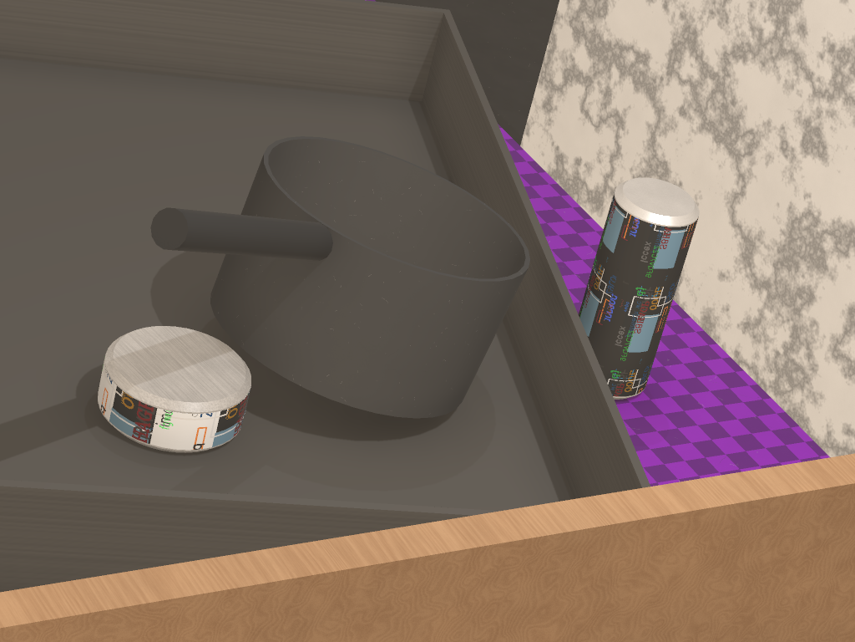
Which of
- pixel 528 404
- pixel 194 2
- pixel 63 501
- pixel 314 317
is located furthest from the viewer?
pixel 194 2

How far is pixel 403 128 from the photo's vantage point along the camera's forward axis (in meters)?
1.999

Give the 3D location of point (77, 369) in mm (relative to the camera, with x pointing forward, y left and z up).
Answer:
(1655, 205, -29)

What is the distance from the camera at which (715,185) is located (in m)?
2.149

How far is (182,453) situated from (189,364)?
0.173 feet

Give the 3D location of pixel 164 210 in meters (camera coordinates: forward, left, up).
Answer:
(1.452, 0.135, 0.057)

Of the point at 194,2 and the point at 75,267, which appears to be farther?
the point at 194,2

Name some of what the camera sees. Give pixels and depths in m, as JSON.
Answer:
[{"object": "pot", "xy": [351, 290], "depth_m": 1.604}]

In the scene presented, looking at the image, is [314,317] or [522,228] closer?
[314,317]

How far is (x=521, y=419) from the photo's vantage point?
171.5 cm

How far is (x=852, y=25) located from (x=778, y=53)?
0.282ft

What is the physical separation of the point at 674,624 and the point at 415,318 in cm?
38.1

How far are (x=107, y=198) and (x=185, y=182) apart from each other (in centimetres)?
6.3

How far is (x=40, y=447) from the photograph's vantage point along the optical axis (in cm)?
158.2

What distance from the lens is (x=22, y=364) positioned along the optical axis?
164.8cm

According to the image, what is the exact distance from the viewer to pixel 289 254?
61.41 inches

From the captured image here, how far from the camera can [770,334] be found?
2.110 m

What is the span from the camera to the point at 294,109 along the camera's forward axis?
198.7cm
